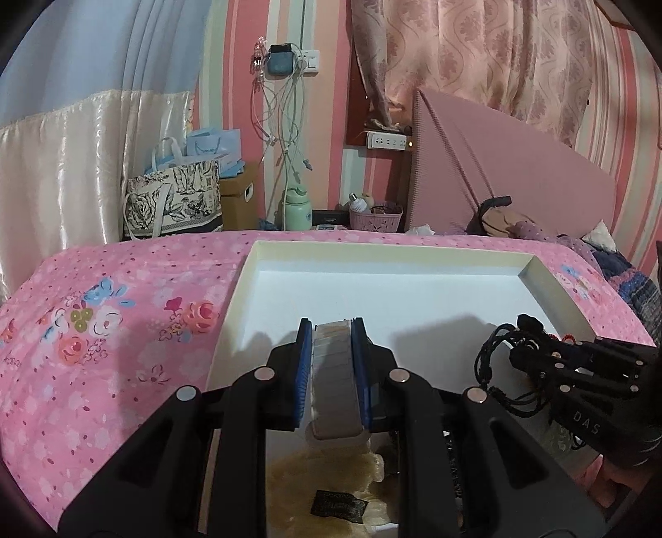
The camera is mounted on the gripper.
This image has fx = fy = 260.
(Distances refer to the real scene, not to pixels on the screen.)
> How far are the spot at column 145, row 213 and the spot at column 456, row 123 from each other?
98.0 cm.
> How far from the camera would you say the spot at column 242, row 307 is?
18.1 cm.
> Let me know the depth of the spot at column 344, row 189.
91.3 cm.
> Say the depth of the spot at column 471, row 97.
73.0 cm.
